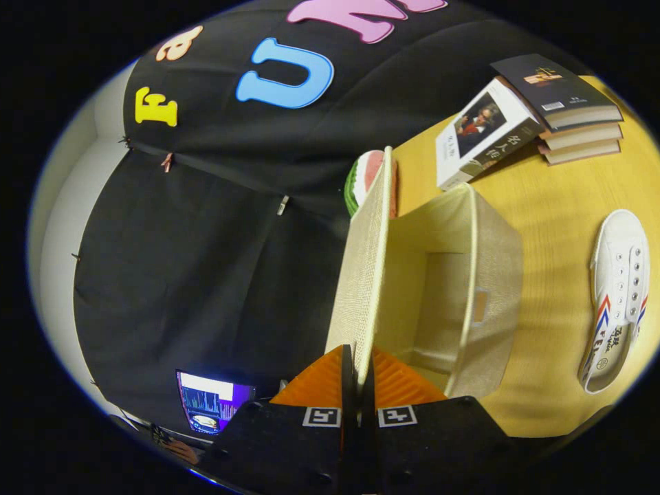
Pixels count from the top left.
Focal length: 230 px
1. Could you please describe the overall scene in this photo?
A gripper with orange fingers is positioned at an open beige fabric box on a light wooden table, with books and other items nearby. A black cloth hangs behind the table, decorated with colorful letters, and a lit screen is visible near the bottom left.
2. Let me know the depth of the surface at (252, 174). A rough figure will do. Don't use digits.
One thousand thirty-eight millimetres
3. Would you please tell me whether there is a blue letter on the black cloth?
Yes, there is.
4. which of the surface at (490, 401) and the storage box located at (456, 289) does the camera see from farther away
The storage box located at (456, 289)
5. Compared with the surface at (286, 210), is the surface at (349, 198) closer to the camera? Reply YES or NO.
YES
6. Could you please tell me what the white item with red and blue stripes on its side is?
A sneaker.
